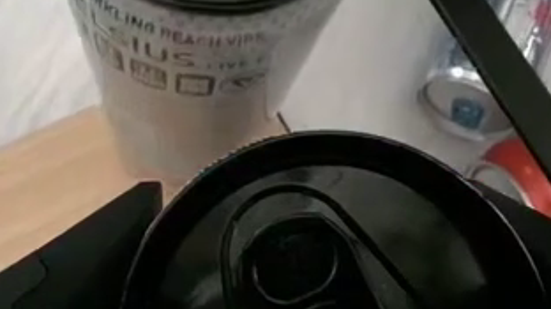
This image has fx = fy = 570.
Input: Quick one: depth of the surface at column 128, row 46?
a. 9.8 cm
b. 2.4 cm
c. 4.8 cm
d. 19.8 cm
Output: a
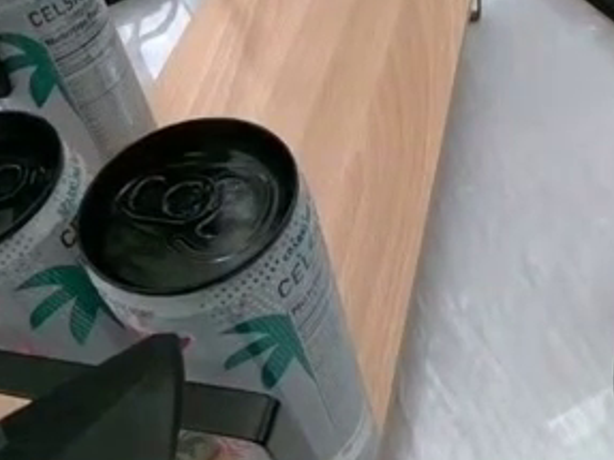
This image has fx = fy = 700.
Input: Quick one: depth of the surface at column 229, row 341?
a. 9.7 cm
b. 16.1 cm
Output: b
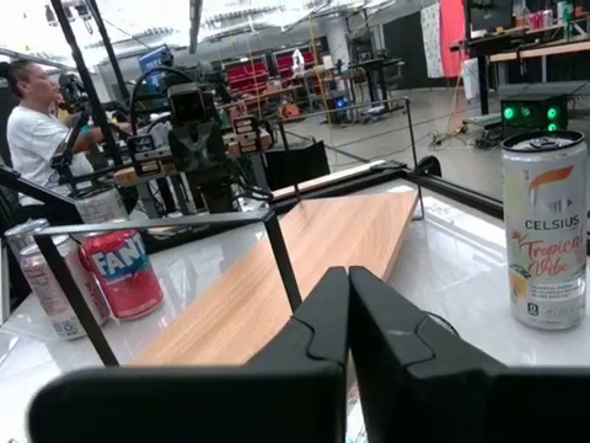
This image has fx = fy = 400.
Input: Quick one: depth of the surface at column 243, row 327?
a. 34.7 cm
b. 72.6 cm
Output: a
